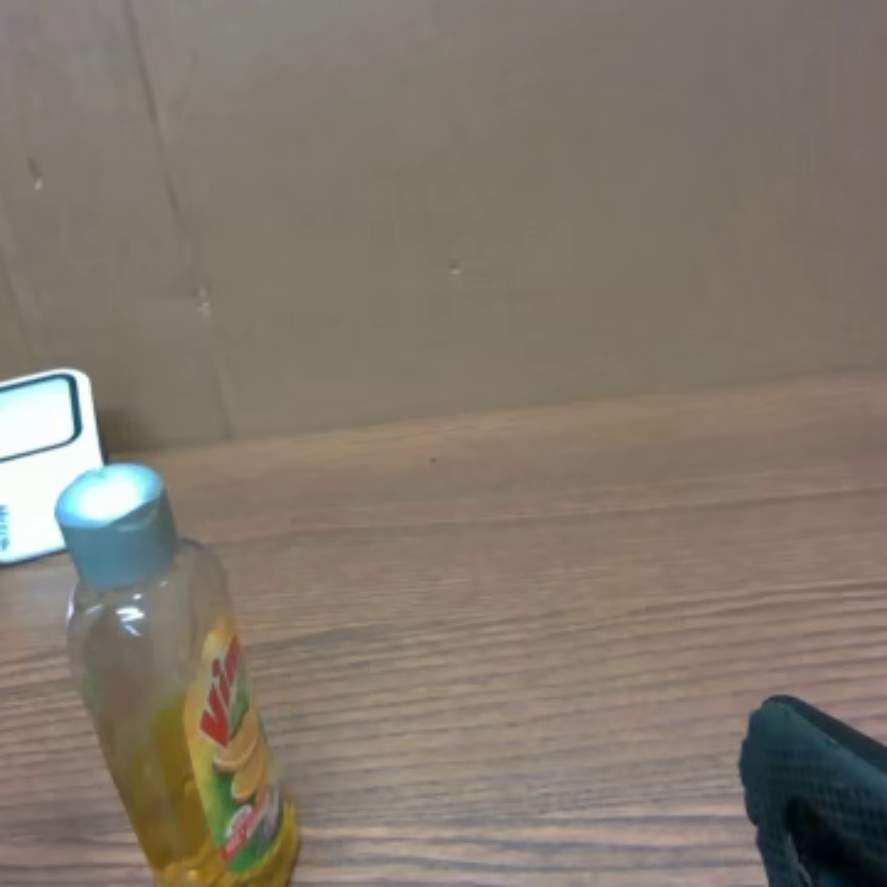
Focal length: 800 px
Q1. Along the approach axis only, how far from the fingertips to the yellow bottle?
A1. Approx. 4.4 in

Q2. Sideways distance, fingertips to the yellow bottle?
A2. 2.4 in left

